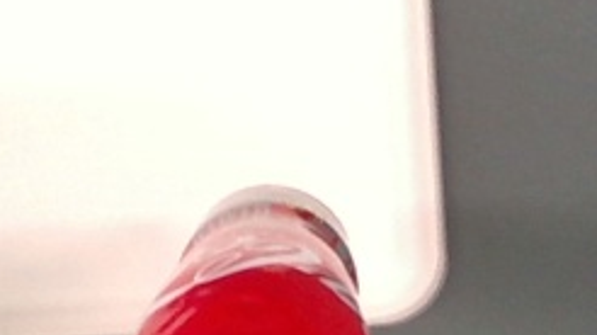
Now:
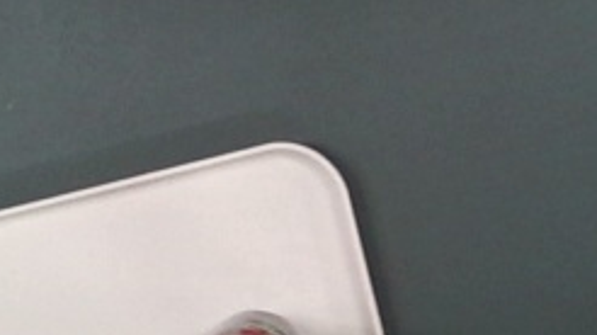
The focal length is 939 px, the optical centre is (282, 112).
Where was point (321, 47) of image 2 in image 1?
out of view
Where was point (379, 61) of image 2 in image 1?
out of view
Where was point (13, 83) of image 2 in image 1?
out of view
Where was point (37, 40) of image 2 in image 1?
out of view
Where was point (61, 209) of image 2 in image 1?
out of view
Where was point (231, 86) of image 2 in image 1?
out of view
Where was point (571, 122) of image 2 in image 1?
out of view
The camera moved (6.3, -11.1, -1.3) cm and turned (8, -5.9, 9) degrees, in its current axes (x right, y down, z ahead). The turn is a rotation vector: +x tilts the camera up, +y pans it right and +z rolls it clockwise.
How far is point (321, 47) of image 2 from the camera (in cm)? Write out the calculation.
Same point in image 1: out of view, so can't triangulate
Depth by eye ≈ 48.1 cm
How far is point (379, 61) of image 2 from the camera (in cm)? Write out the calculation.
Same point in image 1: out of view, so can't triangulate
Depth by eye ≈ 47.8 cm
